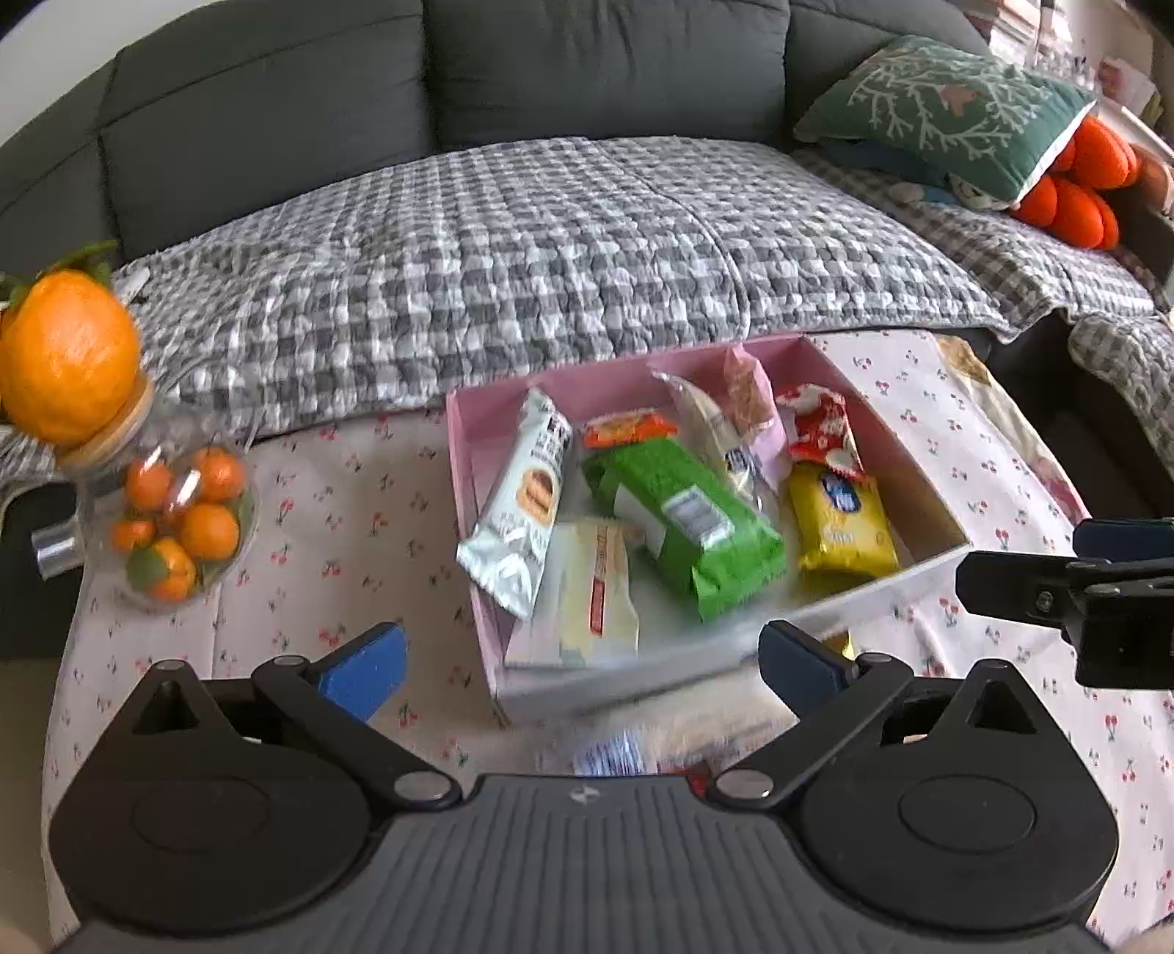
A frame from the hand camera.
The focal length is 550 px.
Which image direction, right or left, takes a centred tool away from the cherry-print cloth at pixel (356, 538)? Right
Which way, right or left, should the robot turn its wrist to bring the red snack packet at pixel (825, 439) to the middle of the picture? Right
